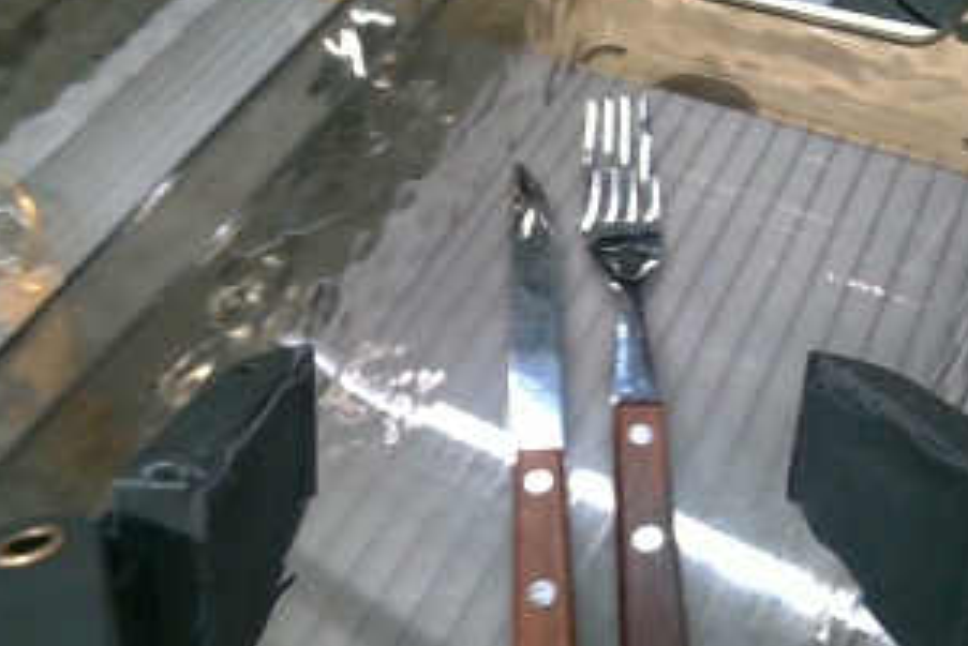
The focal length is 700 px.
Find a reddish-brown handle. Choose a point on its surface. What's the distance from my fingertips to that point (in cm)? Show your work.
Where the fingertips would meet: pixel (540, 378), depth ≈ 11.2 cm
Reddish-brown handle: pixel (545, 612), depth ≈ 16.1 cm
Ahead = object depth − fingertip depth = 16.1 − 11.2 = 4.9 cm
Right of the fingertips ≈ 0.5 cm
Down from the fingertips ≈ 5.7 cm
Total distance = √(ahead² + right² + down²) = √(4.9² + 0.5² + 5.7²) = 7.5 cm
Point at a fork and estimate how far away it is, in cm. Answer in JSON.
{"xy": [619, 223], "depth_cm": 22.8}
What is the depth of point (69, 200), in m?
0.27
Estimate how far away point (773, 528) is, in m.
0.17
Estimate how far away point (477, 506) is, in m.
0.19
